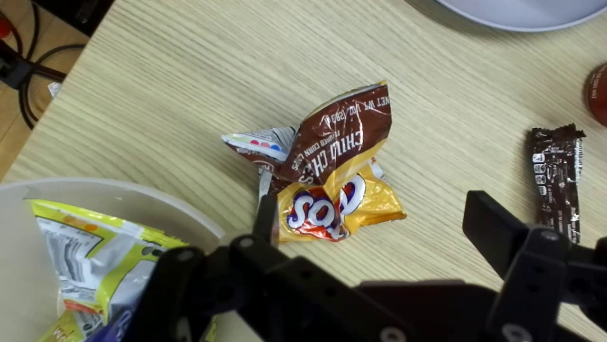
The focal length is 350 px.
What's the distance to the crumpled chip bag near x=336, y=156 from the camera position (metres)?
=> From the viewpoint of this photo, the crumpled chip bag near x=336, y=156 is 0.200 metres away.
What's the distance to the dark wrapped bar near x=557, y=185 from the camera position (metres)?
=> From the viewpoint of this photo, the dark wrapped bar near x=557, y=185 is 0.263 metres away.
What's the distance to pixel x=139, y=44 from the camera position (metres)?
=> From the viewpoint of this photo, pixel x=139, y=44 is 0.244 metres away.
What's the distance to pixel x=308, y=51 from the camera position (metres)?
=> From the viewpoint of this photo, pixel x=308, y=51 is 0.260 metres away.
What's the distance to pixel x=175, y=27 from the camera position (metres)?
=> From the viewpoint of this photo, pixel x=175, y=27 is 0.246 metres away.
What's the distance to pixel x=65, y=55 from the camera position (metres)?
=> From the viewpoint of this photo, pixel x=65, y=55 is 0.961 metres away.
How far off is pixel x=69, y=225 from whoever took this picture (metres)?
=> The distance from the camera to pixel x=69, y=225 comes out to 0.180 metres.
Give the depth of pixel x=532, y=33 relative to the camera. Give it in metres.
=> The depth of pixel x=532, y=33 is 0.283 metres.
